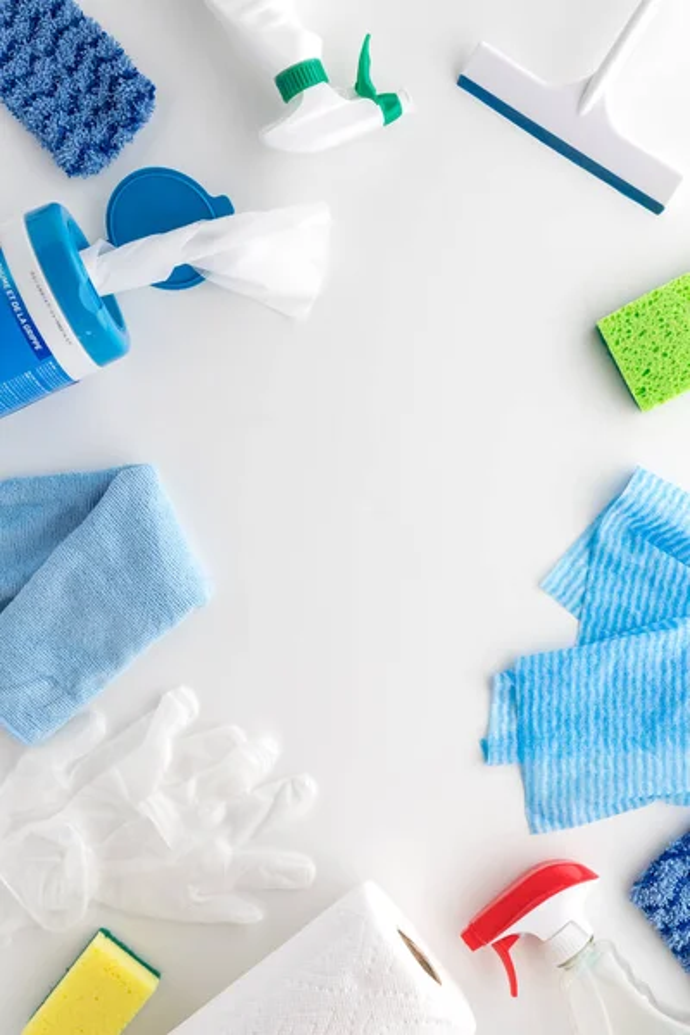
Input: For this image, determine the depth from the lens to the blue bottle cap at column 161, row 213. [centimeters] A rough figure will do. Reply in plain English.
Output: The blue bottle cap at column 161, row 213 appears at a camera distance of 99 cm.
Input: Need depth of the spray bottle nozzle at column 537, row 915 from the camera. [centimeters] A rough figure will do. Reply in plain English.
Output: From where the picture was taken, the spray bottle nozzle at column 537, row 915 is about 98 cm away.
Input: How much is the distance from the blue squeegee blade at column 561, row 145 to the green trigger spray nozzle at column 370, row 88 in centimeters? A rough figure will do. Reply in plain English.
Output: Taking depth into account, the blue squeegee blade at column 561, row 145 and the green trigger spray nozzle at column 370, row 88 are 13 cm apart.
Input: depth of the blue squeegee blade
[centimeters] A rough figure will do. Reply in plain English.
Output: The blue squeegee blade lies at roughly 99 cm from the camera.
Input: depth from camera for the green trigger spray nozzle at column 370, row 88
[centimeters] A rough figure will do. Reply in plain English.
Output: The green trigger spray nozzle at column 370, row 88 appears at a camera distance of 97 cm.
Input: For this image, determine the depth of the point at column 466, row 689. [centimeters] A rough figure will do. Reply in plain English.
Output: The point at column 466, row 689 is at a depth of 102 cm.
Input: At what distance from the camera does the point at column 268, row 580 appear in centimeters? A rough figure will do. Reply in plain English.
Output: From the lens, the point at column 268, row 580 is about 102 cm away.
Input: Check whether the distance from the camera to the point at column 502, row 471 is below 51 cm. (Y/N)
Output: N
